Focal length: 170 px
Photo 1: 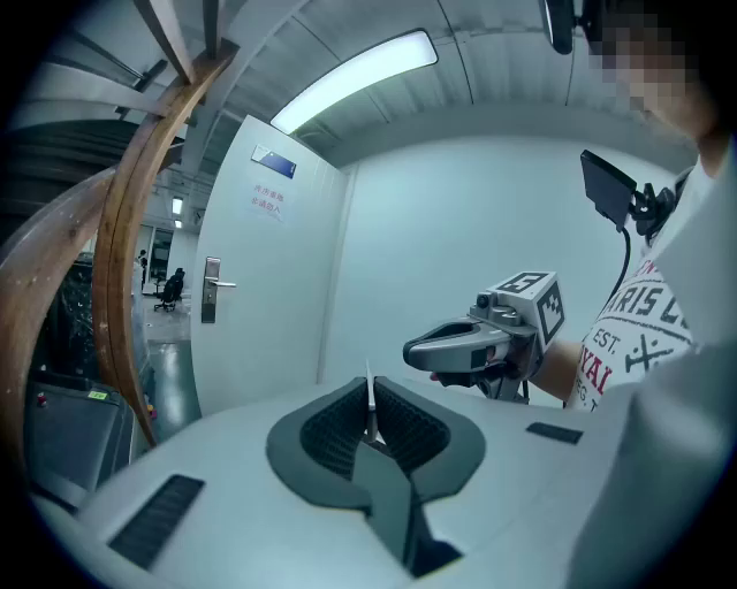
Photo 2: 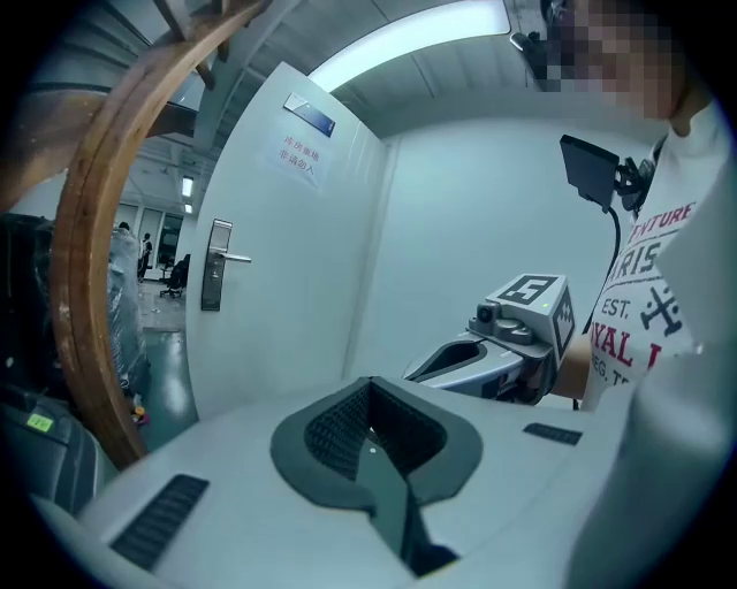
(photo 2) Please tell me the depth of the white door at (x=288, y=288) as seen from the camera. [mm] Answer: 771 mm
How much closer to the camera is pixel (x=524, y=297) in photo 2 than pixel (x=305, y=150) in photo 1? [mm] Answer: 806 mm
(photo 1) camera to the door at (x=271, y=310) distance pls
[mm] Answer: 1003 mm
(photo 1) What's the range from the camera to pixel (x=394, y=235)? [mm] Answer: 1085 mm
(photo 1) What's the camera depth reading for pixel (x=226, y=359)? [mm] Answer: 803 mm
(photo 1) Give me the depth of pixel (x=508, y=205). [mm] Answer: 740 mm
